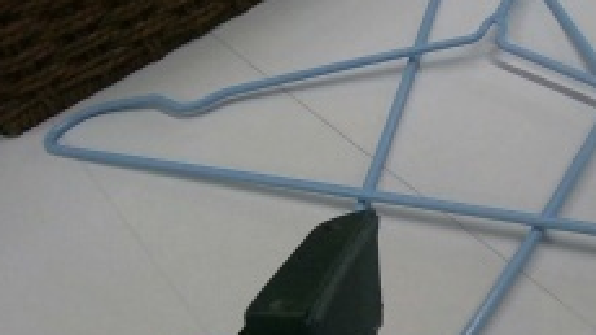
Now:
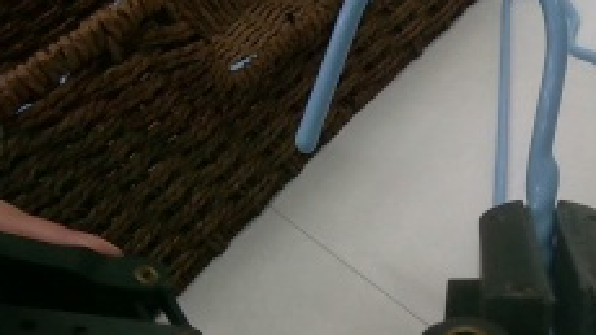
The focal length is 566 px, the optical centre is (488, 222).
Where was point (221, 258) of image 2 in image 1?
[156, 64]
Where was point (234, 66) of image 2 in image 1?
out of view
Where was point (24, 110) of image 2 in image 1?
out of view
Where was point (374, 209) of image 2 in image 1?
[306, 45]
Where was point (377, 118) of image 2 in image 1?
out of view
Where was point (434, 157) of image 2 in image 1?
[368, 16]
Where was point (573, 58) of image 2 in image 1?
out of view
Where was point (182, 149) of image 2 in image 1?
out of view
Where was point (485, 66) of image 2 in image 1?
out of view
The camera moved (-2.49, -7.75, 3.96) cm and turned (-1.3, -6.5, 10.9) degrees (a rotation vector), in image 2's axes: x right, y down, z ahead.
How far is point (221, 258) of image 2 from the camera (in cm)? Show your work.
Same point in image 1: (156, 64)
Lens distortion: small
Without the rotation = (156, 64) rotated by (1.3, 6.5, -10.9) degrees = (212, 116)
Disparity in y = 116 − 258 = -142 px
Pixels from centre = 116 − 222 = -106 px
Depth = (focal length × move down − pixels from centre × move ahead) / disparity = (566 × (-7.75) − (-106) × 3.96) / (-142) = (-4386.5 − (-419.76)) / (-142) = -3966.74 / (-142) = 27.9 cm
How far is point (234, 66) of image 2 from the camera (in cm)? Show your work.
Same point in image 1: out of view, so can't triangulate
Depth by eye ≈ 25.0 cm
